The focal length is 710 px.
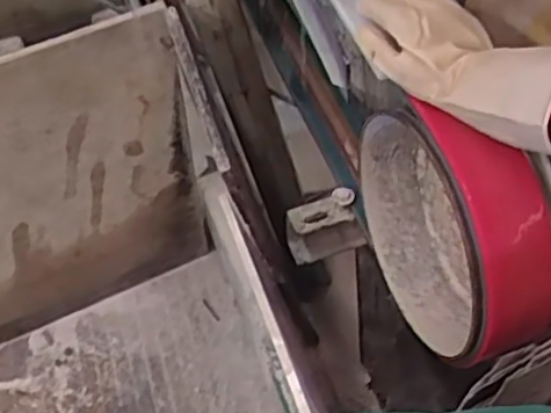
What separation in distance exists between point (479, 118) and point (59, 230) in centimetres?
82.6

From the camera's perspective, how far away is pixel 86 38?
0.950 metres

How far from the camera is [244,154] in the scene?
118.7 centimetres

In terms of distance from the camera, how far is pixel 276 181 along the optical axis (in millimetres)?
1249

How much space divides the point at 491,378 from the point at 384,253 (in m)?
0.214

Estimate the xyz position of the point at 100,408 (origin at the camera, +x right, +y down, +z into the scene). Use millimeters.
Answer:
(-308, 357, 1263)

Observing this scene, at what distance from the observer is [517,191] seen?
65.4 cm

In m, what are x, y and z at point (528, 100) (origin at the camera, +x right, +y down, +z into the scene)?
(0.190, -0.080, 0.527)

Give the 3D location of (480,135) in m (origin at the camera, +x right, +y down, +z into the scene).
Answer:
(0.181, -0.063, 0.619)

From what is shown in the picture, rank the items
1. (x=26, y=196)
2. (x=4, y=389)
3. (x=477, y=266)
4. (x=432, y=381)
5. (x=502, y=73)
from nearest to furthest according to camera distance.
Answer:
(x=502, y=73) → (x=477, y=266) → (x=432, y=381) → (x=26, y=196) → (x=4, y=389)

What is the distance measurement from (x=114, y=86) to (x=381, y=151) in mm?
417

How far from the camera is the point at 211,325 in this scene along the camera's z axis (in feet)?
4.400

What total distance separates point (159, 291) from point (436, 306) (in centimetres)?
72.1

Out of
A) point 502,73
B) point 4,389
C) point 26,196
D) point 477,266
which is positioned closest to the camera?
point 502,73

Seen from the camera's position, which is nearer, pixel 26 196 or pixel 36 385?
pixel 26 196

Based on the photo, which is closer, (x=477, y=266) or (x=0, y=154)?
(x=477, y=266)

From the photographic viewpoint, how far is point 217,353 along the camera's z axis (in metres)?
1.324

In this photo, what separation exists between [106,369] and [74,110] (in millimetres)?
523

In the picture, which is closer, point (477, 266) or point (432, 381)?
point (477, 266)

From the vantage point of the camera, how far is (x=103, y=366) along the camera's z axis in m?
1.313

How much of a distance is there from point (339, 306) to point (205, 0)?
668 mm

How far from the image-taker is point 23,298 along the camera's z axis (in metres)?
1.283

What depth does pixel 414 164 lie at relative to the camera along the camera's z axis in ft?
2.785
